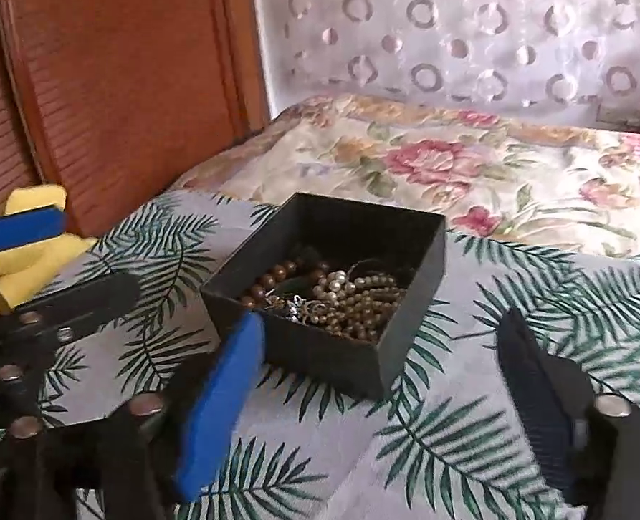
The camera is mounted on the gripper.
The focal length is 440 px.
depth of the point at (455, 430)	0.234 m
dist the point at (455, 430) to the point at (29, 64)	0.977 m
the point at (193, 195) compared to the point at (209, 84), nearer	the point at (193, 195)
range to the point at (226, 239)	0.427 m
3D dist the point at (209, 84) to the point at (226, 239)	1.006 m
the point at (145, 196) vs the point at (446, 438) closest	the point at (446, 438)
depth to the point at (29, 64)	0.714 m
